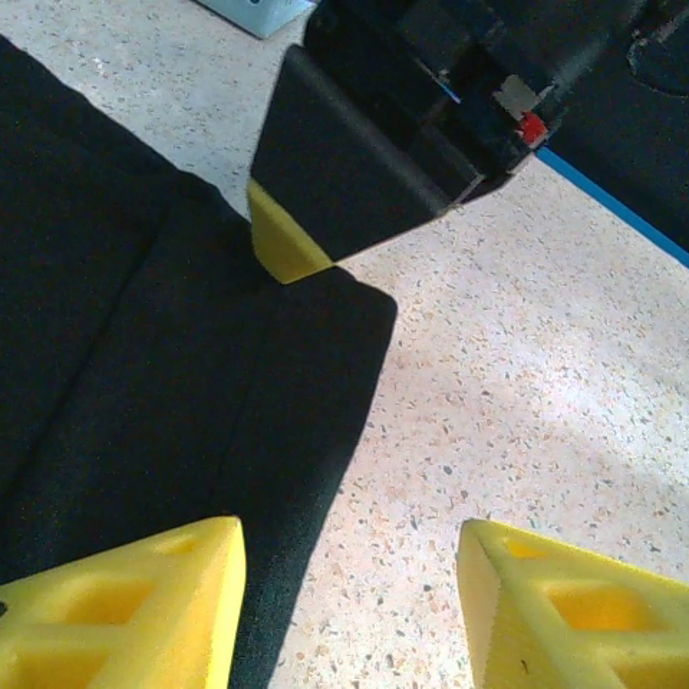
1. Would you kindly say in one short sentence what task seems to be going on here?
Robot grippers seem to be handling or folding a dark piece of fabric on a speckled surface.
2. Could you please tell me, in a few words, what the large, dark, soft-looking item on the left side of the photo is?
A piece of black fabric
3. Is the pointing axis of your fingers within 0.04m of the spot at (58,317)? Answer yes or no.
no
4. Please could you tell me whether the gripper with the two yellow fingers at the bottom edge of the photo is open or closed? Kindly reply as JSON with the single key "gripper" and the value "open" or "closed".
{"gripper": "open"}
